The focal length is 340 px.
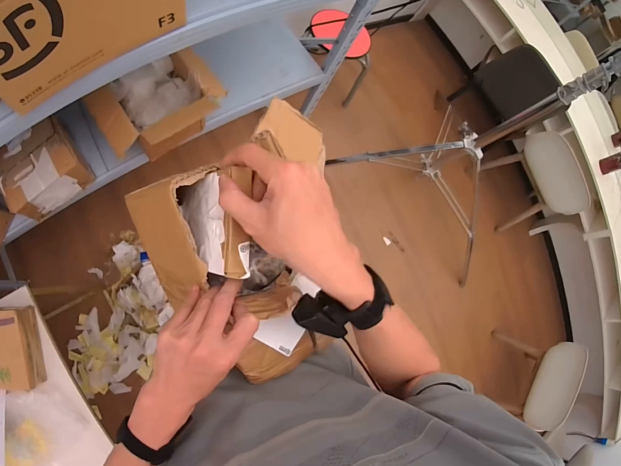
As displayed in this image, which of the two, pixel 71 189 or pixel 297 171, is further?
pixel 71 189

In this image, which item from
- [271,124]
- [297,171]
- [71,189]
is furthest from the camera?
[71,189]

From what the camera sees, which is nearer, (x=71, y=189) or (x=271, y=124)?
(x=271, y=124)

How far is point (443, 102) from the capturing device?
1.86 metres

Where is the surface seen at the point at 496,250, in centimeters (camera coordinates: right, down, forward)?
(113.8, 10.8, 185.1)

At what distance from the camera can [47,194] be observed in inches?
23.67

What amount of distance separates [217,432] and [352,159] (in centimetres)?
153.5

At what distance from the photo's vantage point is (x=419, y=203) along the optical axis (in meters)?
1.72

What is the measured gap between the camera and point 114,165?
0.77 m

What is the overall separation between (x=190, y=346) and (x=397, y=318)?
0.695 feet

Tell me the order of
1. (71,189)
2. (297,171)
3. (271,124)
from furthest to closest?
(71,189)
(271,124)
(297,171)

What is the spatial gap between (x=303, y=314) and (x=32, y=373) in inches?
26.10

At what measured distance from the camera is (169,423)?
300 millimetres

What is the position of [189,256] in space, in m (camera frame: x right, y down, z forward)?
(-0.128, 0.026, 0.349)

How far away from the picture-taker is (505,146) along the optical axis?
176.2cm

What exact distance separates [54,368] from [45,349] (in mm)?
52

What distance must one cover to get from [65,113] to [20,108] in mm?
501

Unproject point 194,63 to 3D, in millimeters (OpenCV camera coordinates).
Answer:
(-250, -392, 683)

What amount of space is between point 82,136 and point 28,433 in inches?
31.75

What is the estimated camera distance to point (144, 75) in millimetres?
679

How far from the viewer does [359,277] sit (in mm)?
314

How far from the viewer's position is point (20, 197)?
0.55 metres
